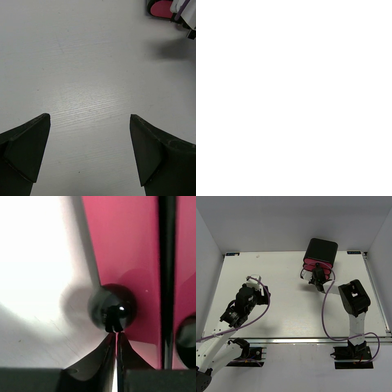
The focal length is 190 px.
The knob located at column 113, row 305 closer than 12 cm to the fingertips? (yes/no)
Yes.
